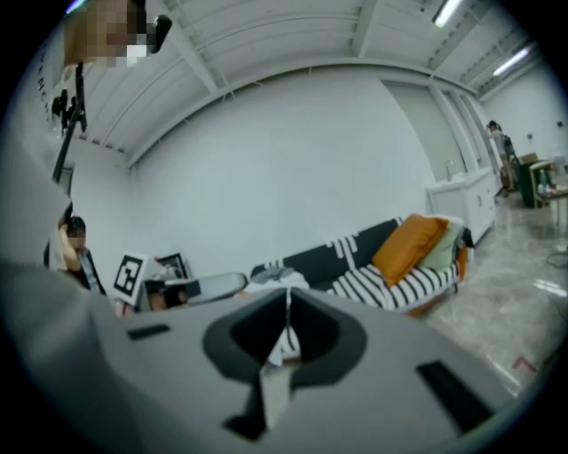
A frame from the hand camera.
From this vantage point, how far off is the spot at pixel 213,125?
129.4 centimeters
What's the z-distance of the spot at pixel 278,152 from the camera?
122.2 centimeters
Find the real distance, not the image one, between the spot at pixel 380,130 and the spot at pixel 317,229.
128.3 centimeters
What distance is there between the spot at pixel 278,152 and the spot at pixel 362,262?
128.1 centimeters
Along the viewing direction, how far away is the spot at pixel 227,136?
127.7 centimeters
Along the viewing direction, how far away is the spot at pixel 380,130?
109.1 centimeters
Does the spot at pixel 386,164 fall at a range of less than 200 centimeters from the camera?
yes
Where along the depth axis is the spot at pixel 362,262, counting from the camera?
103.4 centimeters
